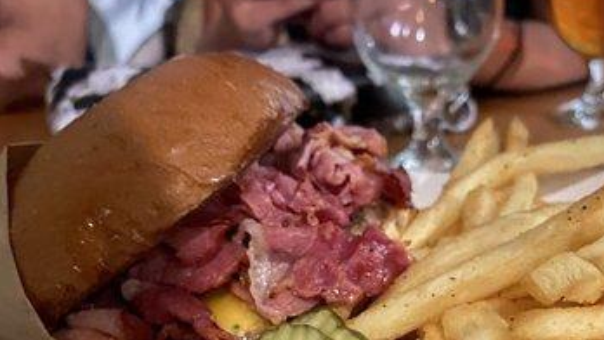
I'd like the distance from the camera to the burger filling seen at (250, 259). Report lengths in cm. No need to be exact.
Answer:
around 43 centimetres
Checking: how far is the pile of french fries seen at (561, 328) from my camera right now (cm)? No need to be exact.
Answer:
around 38 centimetres
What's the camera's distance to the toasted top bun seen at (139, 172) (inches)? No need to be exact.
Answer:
around 16 inches
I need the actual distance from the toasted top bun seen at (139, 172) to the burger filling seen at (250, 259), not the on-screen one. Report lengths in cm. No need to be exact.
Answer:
around 5 centimetres
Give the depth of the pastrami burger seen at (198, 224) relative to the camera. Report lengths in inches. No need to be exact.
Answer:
around 17 inches
